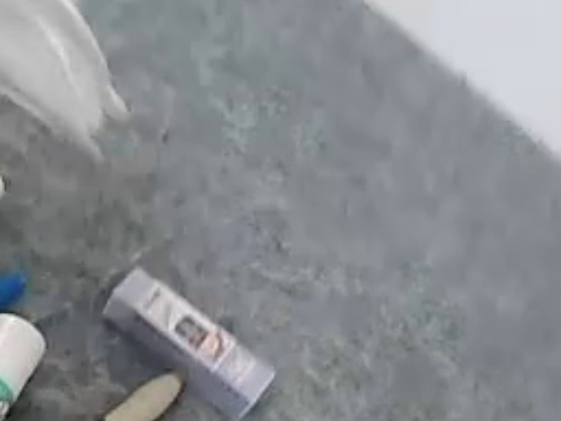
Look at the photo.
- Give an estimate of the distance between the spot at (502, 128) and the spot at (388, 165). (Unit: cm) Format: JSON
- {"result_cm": 8.3}
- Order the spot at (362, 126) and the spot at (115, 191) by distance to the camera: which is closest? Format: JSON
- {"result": "spot at (115, 191)"}
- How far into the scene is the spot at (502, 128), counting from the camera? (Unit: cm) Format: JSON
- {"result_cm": 49.4}
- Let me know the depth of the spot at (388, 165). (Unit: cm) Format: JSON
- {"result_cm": 44.1}
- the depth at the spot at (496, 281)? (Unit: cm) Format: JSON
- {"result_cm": 42.2}
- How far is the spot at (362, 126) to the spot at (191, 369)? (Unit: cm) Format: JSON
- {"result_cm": 17.3}
